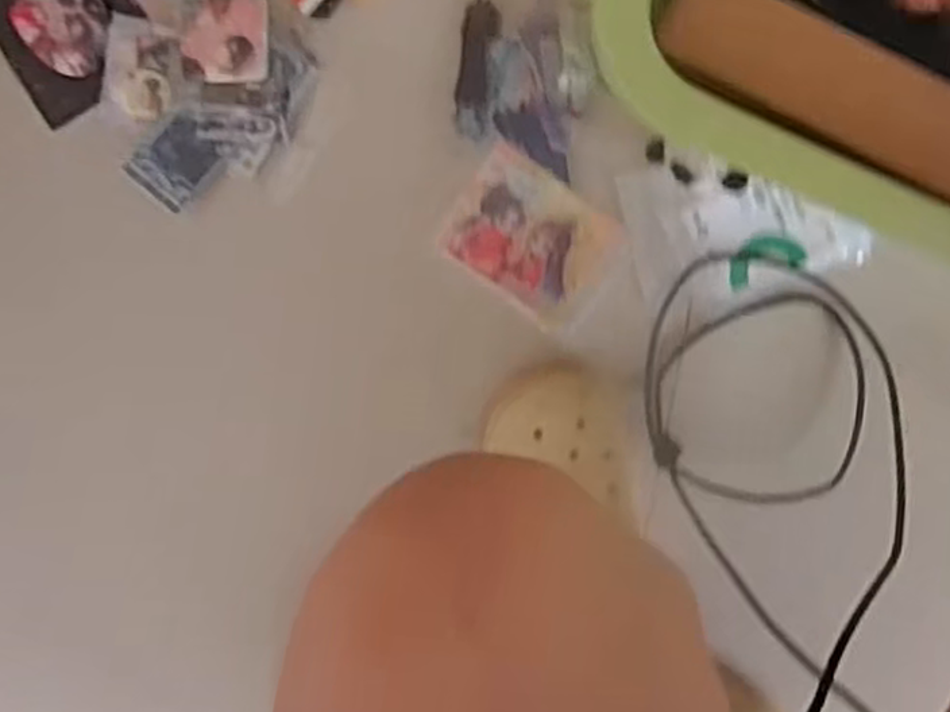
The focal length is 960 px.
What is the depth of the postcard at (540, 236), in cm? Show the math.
Edges: (463, 192), (597, 287)
Actual span ≈ 11.1 cm
Apparent span = √((597 − 463)² + (287 − 192)²) = 164 px
Depth = focal length × actual span / apparent span = 960 × 11.1 / 164 = 65.0 cm
